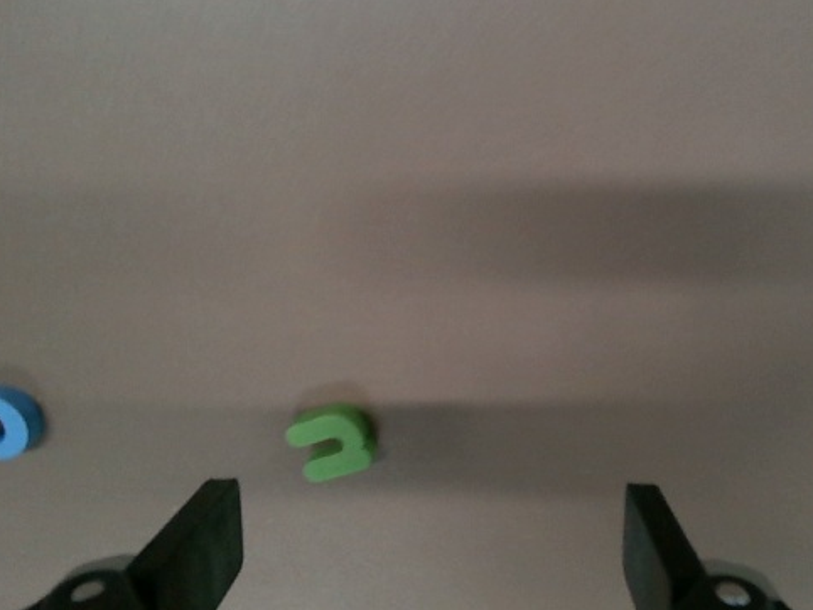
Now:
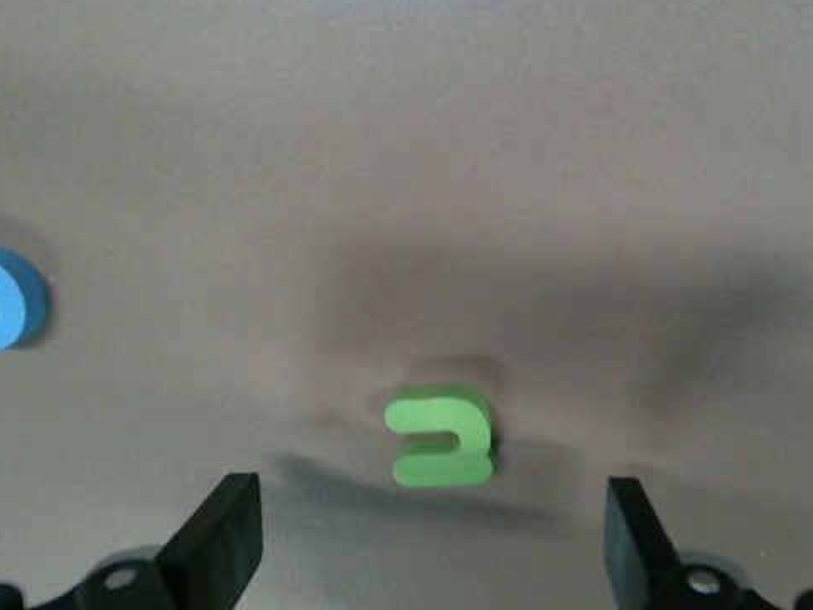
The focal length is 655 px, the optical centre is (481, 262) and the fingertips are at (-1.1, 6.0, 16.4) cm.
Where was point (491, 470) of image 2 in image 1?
[371, 459]
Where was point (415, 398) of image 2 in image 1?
[303, 421]
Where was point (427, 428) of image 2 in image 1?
[317, 440]
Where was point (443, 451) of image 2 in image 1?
[333, 452]
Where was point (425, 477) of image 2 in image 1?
[328, 472]
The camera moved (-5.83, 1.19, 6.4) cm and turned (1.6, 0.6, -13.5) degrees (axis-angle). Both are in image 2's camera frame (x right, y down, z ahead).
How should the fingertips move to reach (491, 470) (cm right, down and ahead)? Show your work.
Same point in image 1: (371, 459)
Lens distortion: small
With the camera's turn undone = (371, 459) rotated by (-1.6, -0.6, 13.5) degrees = (317, 447)
Shift in x = 317 - 491 = -174 px
Pixels from centre = 317 - 481 = -164 px
Depth = (focal length * move right - pixels from centre * move ahead) / shift = (655 * (-5.83) - (-164) * 6.4) / (-174) = (-3818.65 - (-1049.6)) / (-174) = -2769.05 / (-174) = 15.9 cm
Right of the camera = (x - centre x) * depth / focal length = (491 - 481) * 15.9 / 655 = 0.2 cm
Down from the camera = (y - centre y) * depth / focal length = (470 - 262) * 15.9 / 655 = 5.0 cm
From the fingertips = (right, down, depth) - fingertips = (0.2, 5.0, 15.9) - (-1.1, 6.0, 16.4) = (1.3, -1.0, -0.5) cm
Is that point where the fingertips would close? yes
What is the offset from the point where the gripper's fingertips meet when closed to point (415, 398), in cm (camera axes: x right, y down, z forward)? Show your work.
Same point in image 1: (303, 421)
Lens distortion: small
With the camera's turn undone = (303, 421) rotated by (-1.6, -0.6, 13.5) degrees = (260, 394)
Shift in x = 260 - 415 = -155 px
Pixels from centre = 260 - 481 = -221 px
Depth = (focal length * move right - pixels from centre * move ahead) / shift = (655 * (-5.83) - (-221) * 6.4) / (-155) = (-3818.65 - (-1414.4)) / (-155) = -2404.25 / (-155) = 15.5 cm
Right of the camera = (x - centre x) * depth / focal length = (415 - 481) * 15.5 / 655 = -1.6 cm
Down from the camera = (y - centre y) * depth / focal length = (398 - 262) * 15.5 / 655 = 3.2 cm
From the fingertips = (right, down, depth) - fingertips = (-1.6, 3.2, 15.5) - (-1.1, 6.0, 16.4) = (-0.5, -2.8, -0.9) cm
Is that point where the fingertips would close? no
